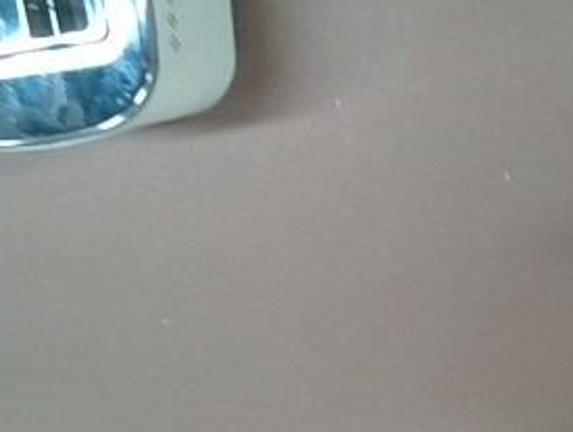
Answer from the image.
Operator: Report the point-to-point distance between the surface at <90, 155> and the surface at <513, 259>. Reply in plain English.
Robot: Measured in 3D, the distance from the surface at <90, 155> to the surface at <513, 259> is 34 centimetres.
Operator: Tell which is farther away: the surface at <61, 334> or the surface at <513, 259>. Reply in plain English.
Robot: Of the surface at <61, 334> and the surface at <513, 259>, the one sitting further away is the surface at <61, 334>.
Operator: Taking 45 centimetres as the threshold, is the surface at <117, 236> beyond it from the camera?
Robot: Yes.
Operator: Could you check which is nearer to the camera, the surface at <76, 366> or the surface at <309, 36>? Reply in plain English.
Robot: Looking at the surface at <76, 366> and the surface at <309, 36>, what sits nearer the lens is the surface at <309, 36>.
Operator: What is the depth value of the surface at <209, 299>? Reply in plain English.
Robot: The distance from the camera to the surface at <209, 299> is 66 centimetres.
